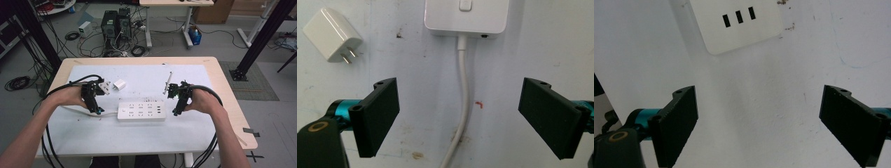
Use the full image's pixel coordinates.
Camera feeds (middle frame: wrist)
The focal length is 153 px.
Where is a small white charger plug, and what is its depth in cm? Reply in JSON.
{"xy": [333, 36], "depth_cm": 17.8}
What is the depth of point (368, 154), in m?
0.073
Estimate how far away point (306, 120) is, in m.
0.227
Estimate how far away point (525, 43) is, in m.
0.180
